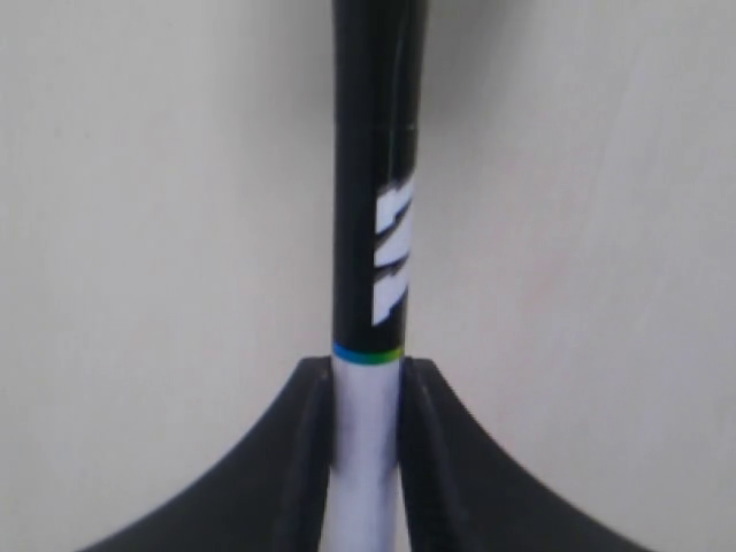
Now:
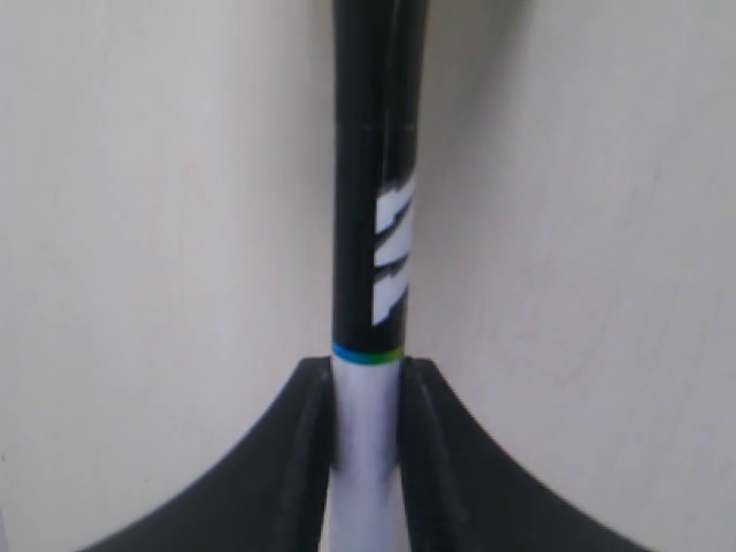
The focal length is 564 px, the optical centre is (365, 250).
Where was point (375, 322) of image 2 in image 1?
moved
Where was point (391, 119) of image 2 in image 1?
moved
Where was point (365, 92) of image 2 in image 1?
moved
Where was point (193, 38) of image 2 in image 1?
out of view
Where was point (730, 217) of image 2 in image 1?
out of view
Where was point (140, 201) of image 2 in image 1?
out of view
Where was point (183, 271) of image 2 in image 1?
out of view
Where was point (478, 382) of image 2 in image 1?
out of view
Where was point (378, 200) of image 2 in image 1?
moved
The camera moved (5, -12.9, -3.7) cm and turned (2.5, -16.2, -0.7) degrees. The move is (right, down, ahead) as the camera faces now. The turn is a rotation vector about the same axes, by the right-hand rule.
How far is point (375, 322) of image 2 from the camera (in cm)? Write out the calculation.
Same point in image 1: it moved, so can't triangulate
Depth ≈ 9.3 cm
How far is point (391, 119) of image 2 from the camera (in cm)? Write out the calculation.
Same point in image 1: it moved, so can't triangulate
Depth ≈ 8.1 cm
